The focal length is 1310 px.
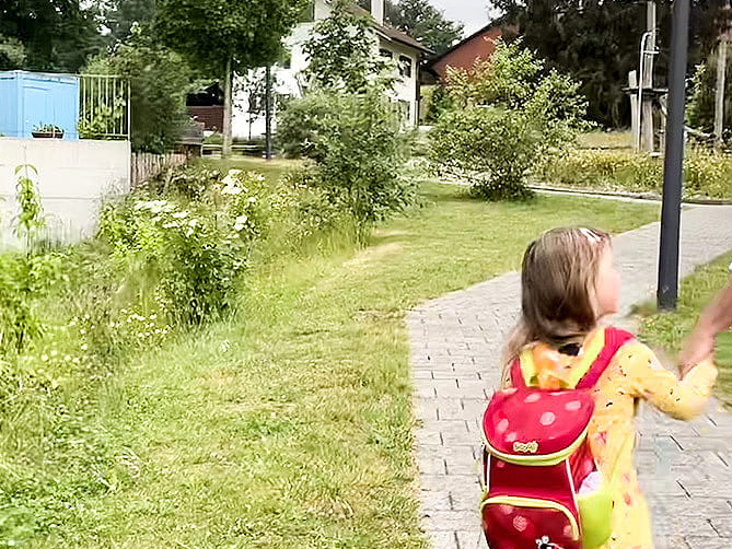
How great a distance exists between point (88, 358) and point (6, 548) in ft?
12.8

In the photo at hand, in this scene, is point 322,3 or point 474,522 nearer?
point 474,522

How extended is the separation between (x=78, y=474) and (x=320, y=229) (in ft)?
41.3

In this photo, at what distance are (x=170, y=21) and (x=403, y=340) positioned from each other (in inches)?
1019

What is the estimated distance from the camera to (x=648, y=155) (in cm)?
3623

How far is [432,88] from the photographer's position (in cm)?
4082

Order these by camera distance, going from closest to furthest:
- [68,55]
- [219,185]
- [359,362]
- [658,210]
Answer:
[359,362], [219,185], [658,210], [68,55]

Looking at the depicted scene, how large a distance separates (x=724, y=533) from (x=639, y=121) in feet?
125

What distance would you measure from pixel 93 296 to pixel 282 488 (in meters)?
5.65

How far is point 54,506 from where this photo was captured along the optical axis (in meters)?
5.84

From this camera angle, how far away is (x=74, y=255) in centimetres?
1459

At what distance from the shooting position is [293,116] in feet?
108

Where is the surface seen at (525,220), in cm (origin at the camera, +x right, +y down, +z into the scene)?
(281, -96, 2320)

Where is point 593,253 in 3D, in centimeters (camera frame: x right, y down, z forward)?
(54, -5, 310)

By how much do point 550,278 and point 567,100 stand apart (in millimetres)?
29474

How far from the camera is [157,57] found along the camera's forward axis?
3713 centimetres

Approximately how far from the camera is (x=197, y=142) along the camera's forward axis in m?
45.5

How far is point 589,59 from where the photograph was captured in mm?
49005

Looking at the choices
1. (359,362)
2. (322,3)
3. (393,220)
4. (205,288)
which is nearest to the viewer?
(359,362)

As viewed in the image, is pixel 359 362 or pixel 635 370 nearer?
pixel 635 370

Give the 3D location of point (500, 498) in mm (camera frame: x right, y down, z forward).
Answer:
(313, 523, 3066)

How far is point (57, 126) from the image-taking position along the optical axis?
22010 millimetres

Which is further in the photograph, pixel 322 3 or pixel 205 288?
pixel 322 3
